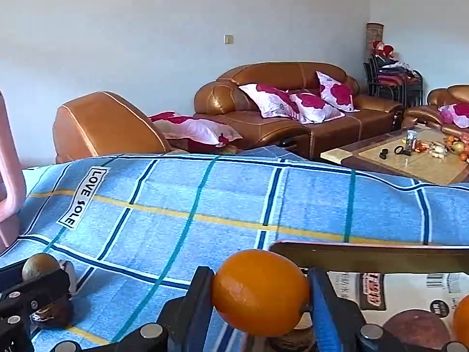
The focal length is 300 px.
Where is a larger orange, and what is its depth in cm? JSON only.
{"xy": [258, 288], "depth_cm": 10.5}
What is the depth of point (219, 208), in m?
0.304
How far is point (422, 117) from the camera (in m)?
2.806
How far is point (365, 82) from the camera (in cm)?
386.2
